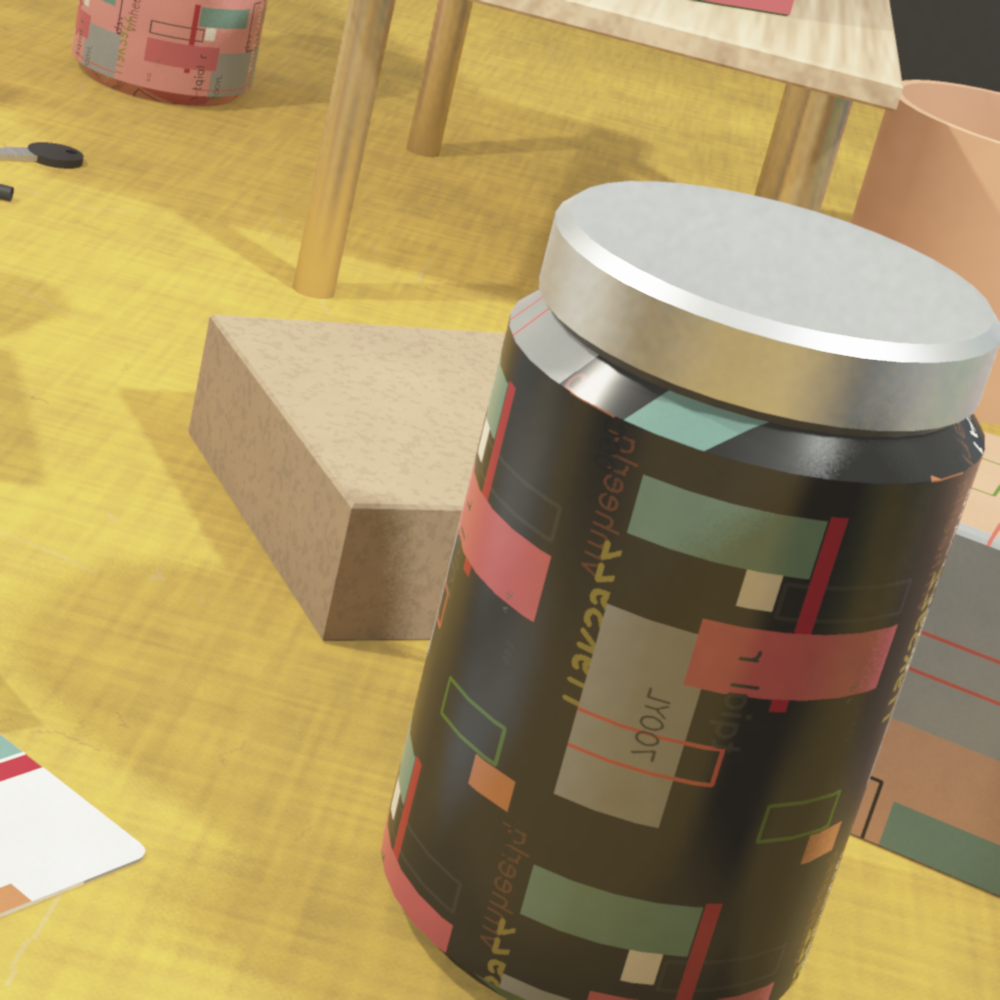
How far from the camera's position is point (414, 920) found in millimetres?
358

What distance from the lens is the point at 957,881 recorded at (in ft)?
1.386

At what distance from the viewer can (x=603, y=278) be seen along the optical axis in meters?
0.312

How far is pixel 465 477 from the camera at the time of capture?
464 millimetres

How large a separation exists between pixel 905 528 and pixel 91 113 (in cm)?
51.8

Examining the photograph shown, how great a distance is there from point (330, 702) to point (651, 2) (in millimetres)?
265

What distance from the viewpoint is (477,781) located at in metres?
0.341

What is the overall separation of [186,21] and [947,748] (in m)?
0.480

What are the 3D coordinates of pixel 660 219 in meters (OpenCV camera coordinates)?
(0.025, -0.044, 0.337)

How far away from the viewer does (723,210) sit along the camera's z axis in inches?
13.79

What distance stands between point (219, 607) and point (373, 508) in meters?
0.043

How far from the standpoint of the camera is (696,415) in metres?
0.308

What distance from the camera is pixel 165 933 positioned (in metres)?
0.350

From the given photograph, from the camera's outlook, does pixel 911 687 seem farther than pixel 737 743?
Yes

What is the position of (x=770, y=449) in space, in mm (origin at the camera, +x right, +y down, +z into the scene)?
(39, -7, 306)

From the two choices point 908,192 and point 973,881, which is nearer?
point 973,881

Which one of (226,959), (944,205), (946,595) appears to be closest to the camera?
(226,959)
